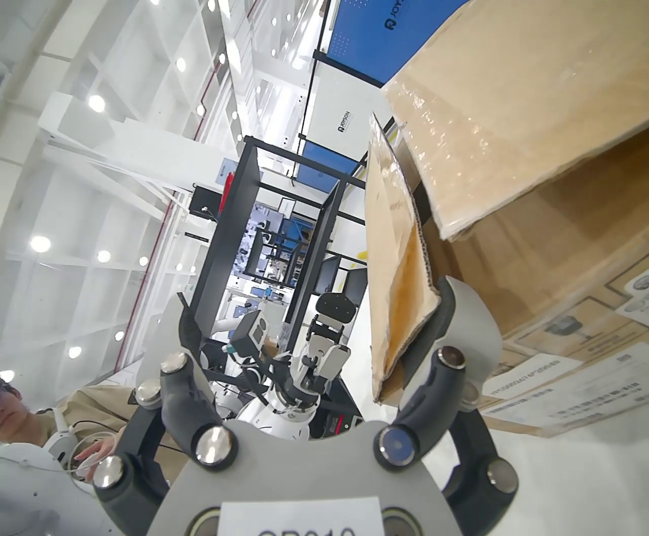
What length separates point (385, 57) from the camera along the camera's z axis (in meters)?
2.175

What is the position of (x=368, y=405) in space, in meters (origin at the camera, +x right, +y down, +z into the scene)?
(0.106, 0.260, 0.469)

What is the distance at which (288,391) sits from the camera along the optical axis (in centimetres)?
33.4

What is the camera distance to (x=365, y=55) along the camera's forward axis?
2218 mm

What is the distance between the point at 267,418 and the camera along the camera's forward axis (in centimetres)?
35.2

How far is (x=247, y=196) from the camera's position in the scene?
92.8 centimetres

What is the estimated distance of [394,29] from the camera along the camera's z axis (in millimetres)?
1912

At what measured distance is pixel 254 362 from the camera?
0.346m

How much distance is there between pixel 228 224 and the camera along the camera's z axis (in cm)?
82.0

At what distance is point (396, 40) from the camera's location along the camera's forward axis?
6.562 ft
